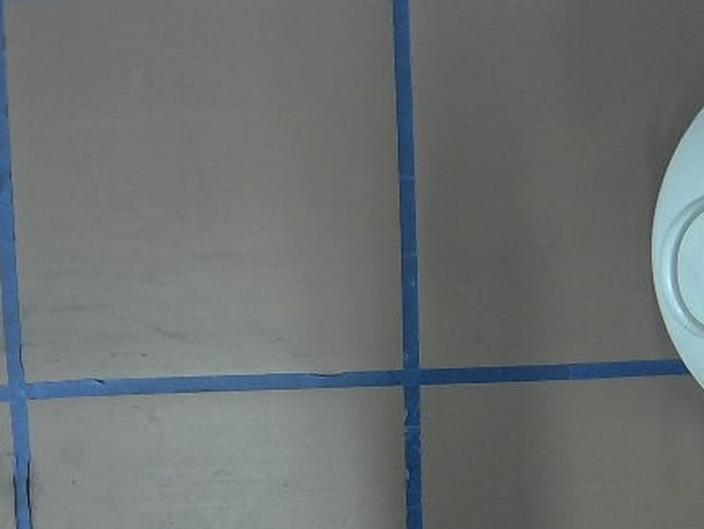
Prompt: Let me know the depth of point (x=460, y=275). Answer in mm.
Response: 457 mm.

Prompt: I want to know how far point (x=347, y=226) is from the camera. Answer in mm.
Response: Roughly 456 mm from the viewpoint.

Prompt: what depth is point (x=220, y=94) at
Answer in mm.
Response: It's 453 mm away.

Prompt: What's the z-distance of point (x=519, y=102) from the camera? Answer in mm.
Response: Estimated at 454 mm.

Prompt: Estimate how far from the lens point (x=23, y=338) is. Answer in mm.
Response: Maybe 458 mm.

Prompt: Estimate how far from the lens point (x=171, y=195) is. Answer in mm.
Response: It's 455 mm away.

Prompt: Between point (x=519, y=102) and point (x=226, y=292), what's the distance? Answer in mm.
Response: Straight line: 209 mm.

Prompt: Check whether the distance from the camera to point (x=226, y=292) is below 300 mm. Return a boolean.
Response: False

